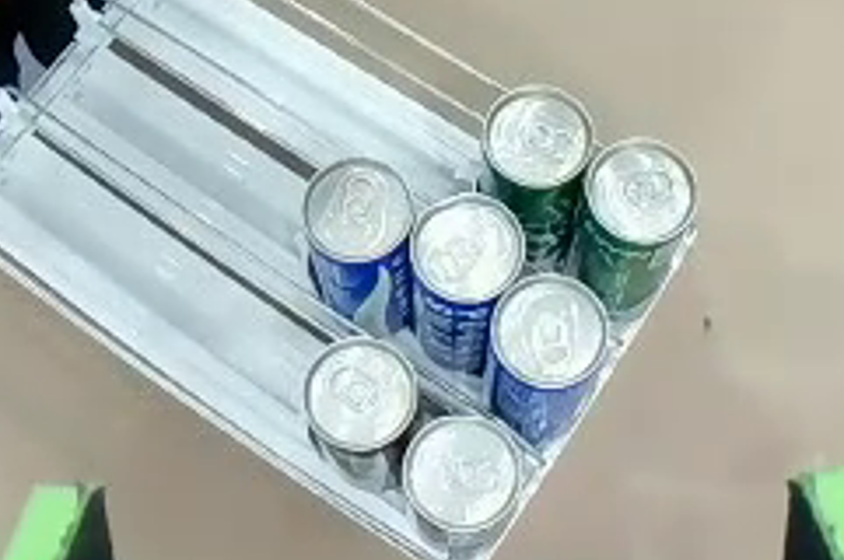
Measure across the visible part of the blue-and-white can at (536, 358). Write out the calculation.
Real size ≈ 4.7 cm
Edges: (491, 349), (597, 371)
Apparent size = √((597 - 491)² + (371 - 349)²) = 108 px
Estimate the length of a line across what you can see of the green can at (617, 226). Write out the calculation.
Real size ≈ 4.9 cm
Edges: (578, 221), (685, 236)
Apparent size = √((685 - 578)² + (236 - 221)²) = 108 px
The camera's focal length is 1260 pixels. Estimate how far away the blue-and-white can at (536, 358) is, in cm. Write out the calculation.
Depth = focal length · real size / apparent size = 1260 · 4.7 / 108 = 54.8 cm
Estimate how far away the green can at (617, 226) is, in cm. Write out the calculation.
Depth = focal length · real size / apparent size = 1260 · 4.9 / 108 = 57.2 cm
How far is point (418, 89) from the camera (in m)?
0.75
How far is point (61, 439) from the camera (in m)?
0.65
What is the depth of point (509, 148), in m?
0.58
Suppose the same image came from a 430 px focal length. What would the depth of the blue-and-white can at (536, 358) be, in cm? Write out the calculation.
Depth = focal length · real size / apparent size = 430 · 4.7 / 108 = 18.7 cm
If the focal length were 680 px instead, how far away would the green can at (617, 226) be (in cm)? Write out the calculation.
Depth = focal length · real size / apparent size = 680 · 4.9 / 108 = 30.9 cm
